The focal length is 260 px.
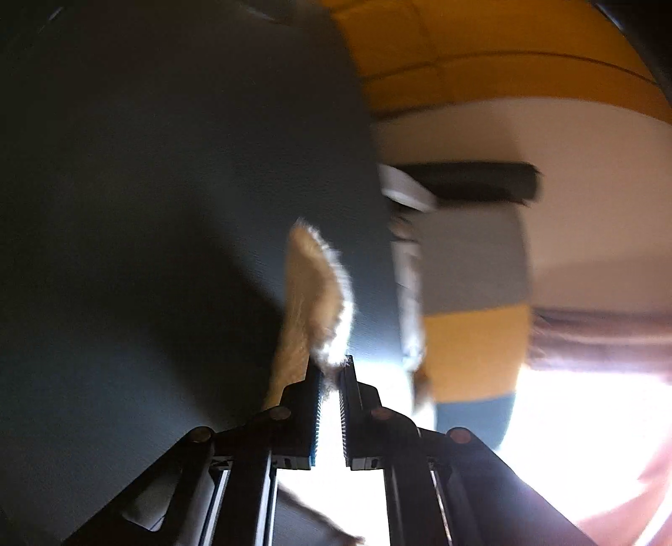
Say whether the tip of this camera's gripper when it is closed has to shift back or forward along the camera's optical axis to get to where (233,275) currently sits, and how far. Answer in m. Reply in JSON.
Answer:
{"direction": "forward", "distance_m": 0.038}

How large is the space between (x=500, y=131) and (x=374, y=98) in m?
0.609

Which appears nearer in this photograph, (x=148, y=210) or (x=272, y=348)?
(x=148, y=210)

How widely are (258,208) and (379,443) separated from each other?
0.181 meters

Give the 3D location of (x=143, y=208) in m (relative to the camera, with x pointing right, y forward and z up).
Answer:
(-0.107, 0.113, 0.047)

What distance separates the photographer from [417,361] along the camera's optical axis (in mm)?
830

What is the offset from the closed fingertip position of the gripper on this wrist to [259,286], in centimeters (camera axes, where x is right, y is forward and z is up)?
(-5.3, 5.8, 3.9)

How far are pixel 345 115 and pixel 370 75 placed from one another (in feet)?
2.351

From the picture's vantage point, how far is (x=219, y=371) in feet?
0.496

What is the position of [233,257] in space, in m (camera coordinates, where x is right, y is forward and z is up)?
(-0.068, 0.169, 0.024)

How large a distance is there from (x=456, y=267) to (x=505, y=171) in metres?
0.458

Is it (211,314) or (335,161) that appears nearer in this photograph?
(211,314)

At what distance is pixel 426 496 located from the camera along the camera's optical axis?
0.145 ft

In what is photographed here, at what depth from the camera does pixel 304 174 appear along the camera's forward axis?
9.49 inches

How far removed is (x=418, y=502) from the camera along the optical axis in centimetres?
4.3

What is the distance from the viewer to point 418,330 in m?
0.818

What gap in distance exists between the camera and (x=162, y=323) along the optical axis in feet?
0.403

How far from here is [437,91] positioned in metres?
0.810

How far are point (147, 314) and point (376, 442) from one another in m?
0.128

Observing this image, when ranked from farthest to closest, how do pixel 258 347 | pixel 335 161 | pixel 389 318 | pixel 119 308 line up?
pixel 389 318 → pixel 335 161 → pixel 258 347 → pixel 119 308

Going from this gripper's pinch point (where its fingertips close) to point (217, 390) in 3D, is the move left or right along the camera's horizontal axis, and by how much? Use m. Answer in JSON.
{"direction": "left", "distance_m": 0.074}

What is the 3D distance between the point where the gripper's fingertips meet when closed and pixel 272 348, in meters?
0.077

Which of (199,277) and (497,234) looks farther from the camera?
(497,234)

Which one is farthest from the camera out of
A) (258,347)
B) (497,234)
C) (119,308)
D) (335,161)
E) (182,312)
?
(497,234)

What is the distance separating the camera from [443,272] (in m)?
0.862

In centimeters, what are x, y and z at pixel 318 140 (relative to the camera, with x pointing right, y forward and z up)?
(-1.5, 26.4, 17.7)

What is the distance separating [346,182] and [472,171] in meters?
0.784
